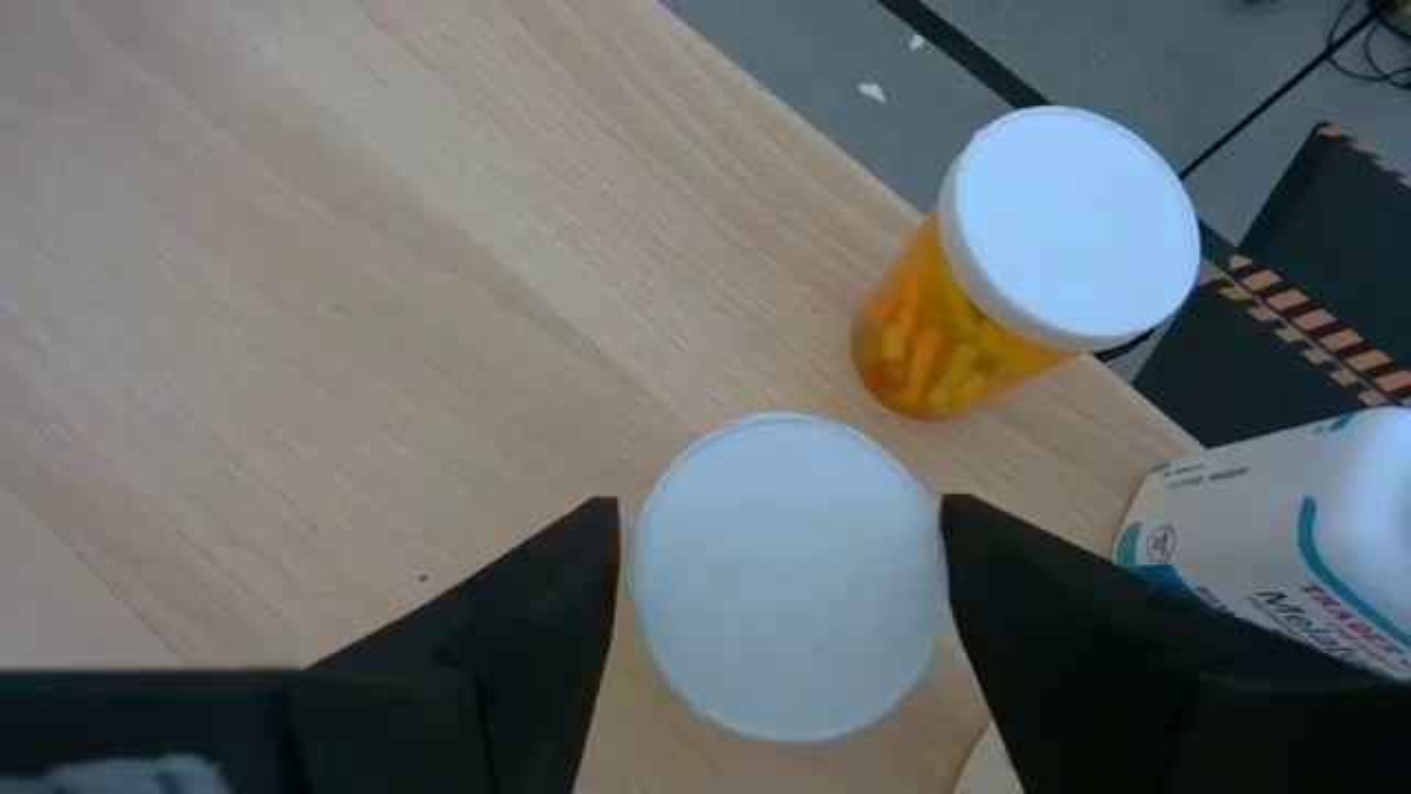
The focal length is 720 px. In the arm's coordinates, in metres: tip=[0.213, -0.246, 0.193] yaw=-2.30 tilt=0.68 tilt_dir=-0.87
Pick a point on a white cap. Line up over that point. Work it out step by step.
White cap: pixel (1070, 234)
Where the gripper would land: (777, 522)
Offset right in the picture ≈ 0.049 m
Offset up in the picture ≈ 0.048 m
Picture right, in the arm's axes = (cos(yaw), sin(yaw)) = (cos(-2.30), sin(-2.30)) = (-0.666, -0.746)
Picture up, in the arm's axes = (-sin(yaw), cos(yaw)) = (0.746, -0.666)
Move = offset right × picture right + offset up × picture up = 0.049 × (-0.666, -0.746) + 0.048 × (0.746, -0.666) = (0.003, -0.069) m
Target = tip + move = (0.213, -0.246) + (0.003, -0.069) = (0.216, -0.315) m
Length of the move = √(0.003² + (-0.069)²) = 0.069 m
Lined up before the move (within 0.02 m)? 0.069 ≥ 0.02, so no
